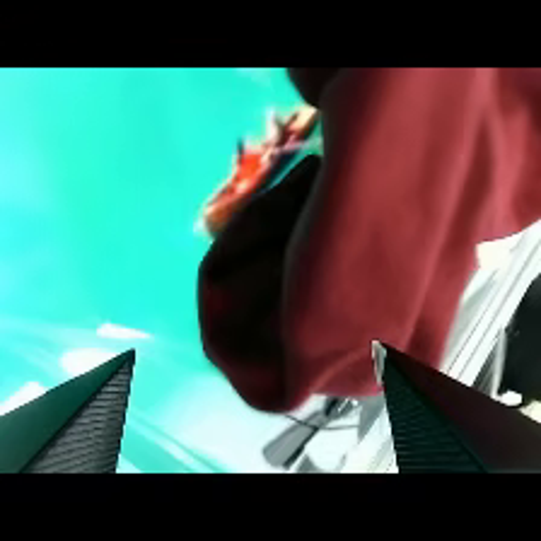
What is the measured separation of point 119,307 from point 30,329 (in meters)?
0.038

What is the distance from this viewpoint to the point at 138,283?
225 mm

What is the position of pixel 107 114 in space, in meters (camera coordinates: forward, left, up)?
(0.190, 0.047, 0.054)

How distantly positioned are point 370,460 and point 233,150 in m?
0.329

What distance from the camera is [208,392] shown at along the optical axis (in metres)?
0.286

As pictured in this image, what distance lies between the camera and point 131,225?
0.700 feet

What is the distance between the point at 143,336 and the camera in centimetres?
23.7

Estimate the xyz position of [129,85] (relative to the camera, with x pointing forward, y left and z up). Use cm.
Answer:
(19.3, 4.1, 6.5)

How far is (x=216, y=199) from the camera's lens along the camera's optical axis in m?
0.246

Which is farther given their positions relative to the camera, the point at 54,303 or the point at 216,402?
the point at 216,402

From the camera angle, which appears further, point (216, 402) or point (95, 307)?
point (216, 402)

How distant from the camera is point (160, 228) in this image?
226 mm

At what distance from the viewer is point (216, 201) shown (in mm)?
246

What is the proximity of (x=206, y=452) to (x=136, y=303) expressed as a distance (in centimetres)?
11.2

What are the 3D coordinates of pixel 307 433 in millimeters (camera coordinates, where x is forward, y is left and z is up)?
(394, -38, -104)

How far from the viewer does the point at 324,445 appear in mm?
416

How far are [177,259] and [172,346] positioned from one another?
0.132 ft

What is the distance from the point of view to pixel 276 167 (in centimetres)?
27.1

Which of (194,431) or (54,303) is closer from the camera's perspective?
(54,303)

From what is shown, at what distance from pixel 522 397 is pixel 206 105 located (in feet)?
1.979

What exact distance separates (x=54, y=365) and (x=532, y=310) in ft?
1.823
